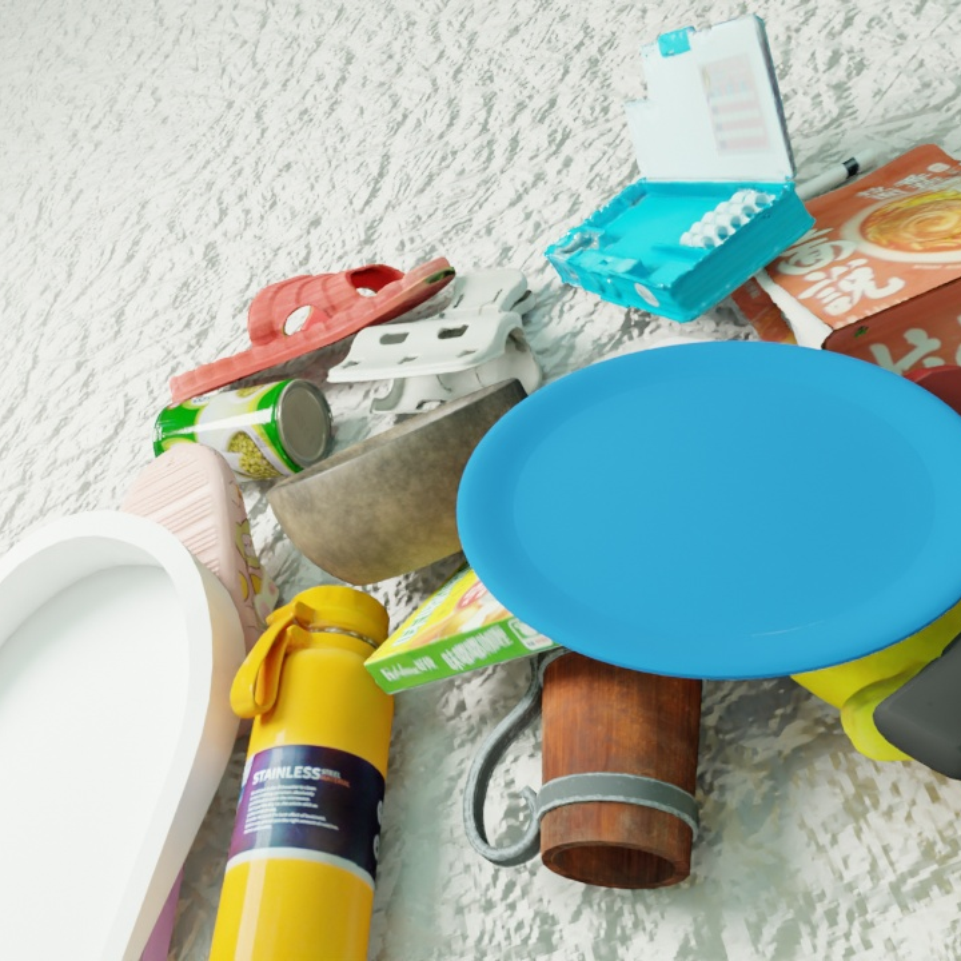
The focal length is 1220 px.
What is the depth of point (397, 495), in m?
0.678
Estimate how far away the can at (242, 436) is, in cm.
88.3
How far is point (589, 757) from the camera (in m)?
0.539
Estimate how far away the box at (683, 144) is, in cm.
74.6
